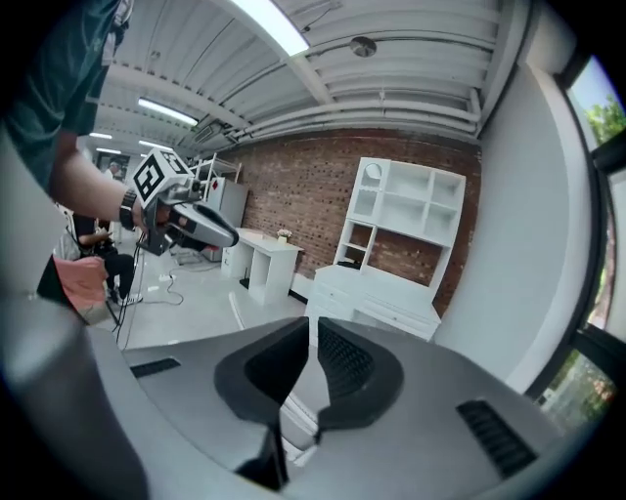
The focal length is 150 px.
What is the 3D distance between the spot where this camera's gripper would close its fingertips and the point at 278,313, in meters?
1.723

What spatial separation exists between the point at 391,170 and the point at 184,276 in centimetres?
286.6

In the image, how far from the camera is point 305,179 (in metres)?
2.012

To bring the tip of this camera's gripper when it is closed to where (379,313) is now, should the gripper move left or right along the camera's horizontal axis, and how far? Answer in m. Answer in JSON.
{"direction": "right", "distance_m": 0.469}

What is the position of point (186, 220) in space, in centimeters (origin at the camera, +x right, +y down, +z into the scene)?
(-17.9, -3.5, 16.4)

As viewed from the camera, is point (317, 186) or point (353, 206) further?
point (317, 186)

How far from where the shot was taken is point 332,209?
1.829 m

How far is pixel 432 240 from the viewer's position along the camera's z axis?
1.057 meters

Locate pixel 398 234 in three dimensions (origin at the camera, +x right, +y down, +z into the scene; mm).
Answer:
(906, -117, 1462)

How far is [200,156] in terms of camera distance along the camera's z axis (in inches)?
122.44

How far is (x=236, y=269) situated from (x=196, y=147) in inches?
156.80

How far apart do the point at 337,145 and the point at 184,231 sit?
2155 millimetres

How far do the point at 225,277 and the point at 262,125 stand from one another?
2481mm

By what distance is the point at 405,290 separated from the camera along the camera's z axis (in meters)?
1.205

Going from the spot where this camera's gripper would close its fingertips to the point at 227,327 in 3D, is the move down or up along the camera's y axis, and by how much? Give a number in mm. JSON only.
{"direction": "down", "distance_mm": 719}

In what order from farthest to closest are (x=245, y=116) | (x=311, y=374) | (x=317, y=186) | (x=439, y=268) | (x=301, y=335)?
1. (x=245, y=116)
2. (x=317, y=186)
3. (x=439, y=268)
4. (x=311, y=374)
5. (x=301, y=335)

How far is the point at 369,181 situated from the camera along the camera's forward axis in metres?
1.312

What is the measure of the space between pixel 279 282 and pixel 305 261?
1.541 ft

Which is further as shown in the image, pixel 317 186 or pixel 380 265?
pixel 317 186

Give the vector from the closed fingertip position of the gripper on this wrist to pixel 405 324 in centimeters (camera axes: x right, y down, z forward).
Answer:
(63.6, 49.8, 74.7)

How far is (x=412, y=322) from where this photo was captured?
0.833 m

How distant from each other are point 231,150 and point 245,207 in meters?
1.826

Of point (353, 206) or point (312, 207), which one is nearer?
point (353, 206)

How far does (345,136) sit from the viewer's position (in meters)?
1.709

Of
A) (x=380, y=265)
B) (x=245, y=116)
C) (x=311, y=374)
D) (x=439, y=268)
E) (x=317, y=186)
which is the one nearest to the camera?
(x=311, y=374)

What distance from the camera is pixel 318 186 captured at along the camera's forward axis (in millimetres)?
1919

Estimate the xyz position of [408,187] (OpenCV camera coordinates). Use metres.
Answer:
(0.963, -0.596, 1.308)
